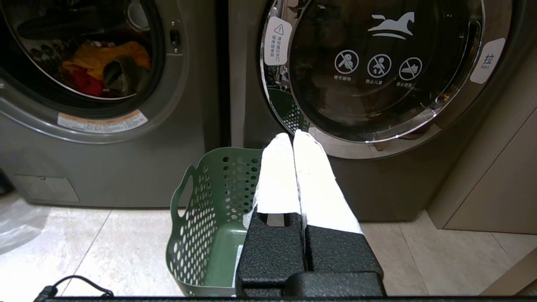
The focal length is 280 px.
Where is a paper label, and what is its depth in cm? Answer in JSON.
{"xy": [278, 26], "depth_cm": 55.8}
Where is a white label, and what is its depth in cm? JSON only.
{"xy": [491, 53], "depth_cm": 58.6}
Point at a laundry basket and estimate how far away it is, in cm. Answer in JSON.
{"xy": [207, 236], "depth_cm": 77.4}
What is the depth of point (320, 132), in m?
0.694
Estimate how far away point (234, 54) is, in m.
0.624
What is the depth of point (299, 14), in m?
0.544
